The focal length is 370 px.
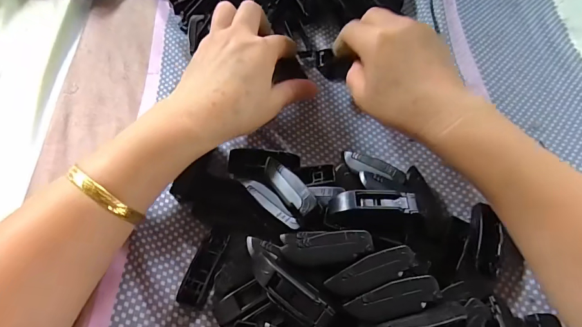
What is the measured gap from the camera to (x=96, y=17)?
0.37 metres

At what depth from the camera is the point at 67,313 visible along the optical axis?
218 mm

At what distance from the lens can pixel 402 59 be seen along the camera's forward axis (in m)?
0.25

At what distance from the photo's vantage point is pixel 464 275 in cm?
24.6

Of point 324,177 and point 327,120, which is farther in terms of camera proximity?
point 327,120

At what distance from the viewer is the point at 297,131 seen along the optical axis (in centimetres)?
31.5

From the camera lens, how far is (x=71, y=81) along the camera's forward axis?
0.33 m

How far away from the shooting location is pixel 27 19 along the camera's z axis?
14.85 inches

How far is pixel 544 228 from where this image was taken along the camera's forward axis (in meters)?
0.22

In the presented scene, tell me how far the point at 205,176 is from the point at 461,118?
188mm

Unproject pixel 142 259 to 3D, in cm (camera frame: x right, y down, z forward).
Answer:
(-10.3, 6.7, 25.6)

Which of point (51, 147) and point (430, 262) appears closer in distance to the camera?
point (430, 262)

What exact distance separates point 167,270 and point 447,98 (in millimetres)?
224

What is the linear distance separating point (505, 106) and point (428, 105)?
5.45 inches

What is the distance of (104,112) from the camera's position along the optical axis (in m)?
0.32

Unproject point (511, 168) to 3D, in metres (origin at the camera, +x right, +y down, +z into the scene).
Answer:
(0.135, 0.003, 0.225)

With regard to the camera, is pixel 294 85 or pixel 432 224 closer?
pixel 432 224

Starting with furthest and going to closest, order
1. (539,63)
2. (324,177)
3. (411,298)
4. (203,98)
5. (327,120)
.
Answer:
(539,63), (327,120), (324,177), (203,98), (411,298)

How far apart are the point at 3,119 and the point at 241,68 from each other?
0.28 metres

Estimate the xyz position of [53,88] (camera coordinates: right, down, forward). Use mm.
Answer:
(-208, -66, 322)

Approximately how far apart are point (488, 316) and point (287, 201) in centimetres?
14.6

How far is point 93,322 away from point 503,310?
0.26 meters

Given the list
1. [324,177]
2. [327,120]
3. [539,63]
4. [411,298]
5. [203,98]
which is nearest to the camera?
[411,298]
